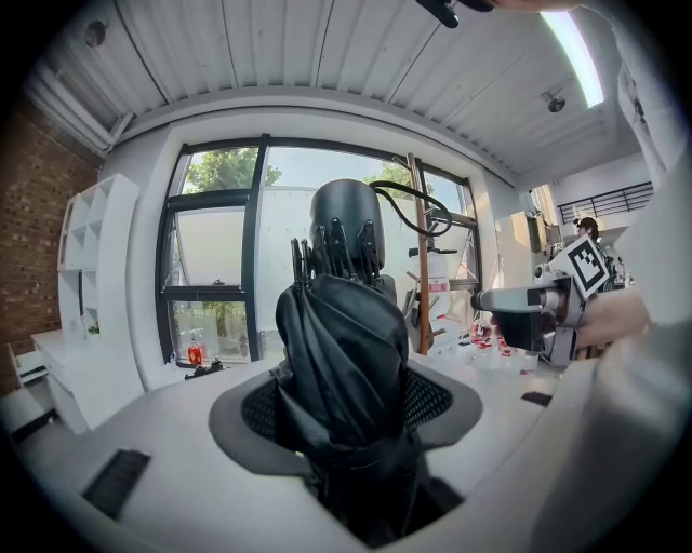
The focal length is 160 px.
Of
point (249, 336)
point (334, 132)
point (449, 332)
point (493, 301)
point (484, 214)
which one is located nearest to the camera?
point (493, 301)

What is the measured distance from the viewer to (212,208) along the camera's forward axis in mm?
1200

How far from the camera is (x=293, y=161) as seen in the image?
54.55 inches

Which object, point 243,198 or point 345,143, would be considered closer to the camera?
point 243,198

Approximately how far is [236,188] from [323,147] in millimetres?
970

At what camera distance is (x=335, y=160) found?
4.914 feet

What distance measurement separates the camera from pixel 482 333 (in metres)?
1.553

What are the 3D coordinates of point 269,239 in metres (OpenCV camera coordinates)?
(-0.654, -0.330, 1.308)

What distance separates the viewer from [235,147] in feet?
3.965

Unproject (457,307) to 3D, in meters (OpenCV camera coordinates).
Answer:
(1.453, 0.388, 1.865)

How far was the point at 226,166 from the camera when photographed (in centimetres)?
121.6

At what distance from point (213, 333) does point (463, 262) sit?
2.941 m

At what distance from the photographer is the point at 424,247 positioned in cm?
60.9

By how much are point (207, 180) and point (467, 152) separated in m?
3.004

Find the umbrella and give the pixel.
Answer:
[341,356]

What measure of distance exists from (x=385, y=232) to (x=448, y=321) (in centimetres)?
99.6

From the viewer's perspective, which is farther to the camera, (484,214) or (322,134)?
(484,214)

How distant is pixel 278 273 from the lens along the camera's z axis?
51.94 inches
